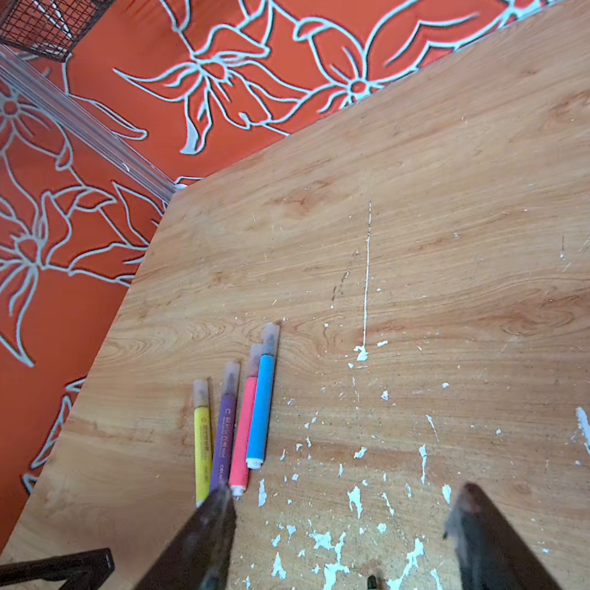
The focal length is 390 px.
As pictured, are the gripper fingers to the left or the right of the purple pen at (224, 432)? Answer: right
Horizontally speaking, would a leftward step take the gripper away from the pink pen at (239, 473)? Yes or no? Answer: No.
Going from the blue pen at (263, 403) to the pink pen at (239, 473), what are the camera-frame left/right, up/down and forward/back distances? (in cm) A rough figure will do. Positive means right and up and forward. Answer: (-1, -5, -3)
